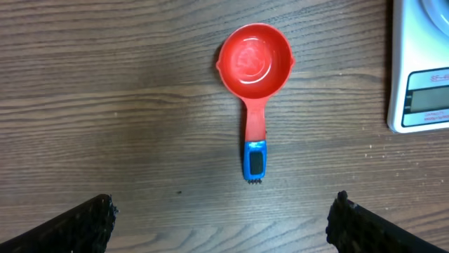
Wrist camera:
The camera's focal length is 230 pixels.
In the gripper's forward direction, the gap from the tips to the orange-red measuring scoop located at <256, 60> measures 156 millimeters.
Laterally, the orange-red measuring scoop located at <256, 60> lies away from the gripper tips by 31 millimeters to the right.
From the end effector fingertips to the scale located at <418, 112> it is 236 millimeters.
The vertical component of the orange-red measuring scoop located at <256, 60>'s offset from the gripper axis, in the wrist image, is 33 millimeters up.
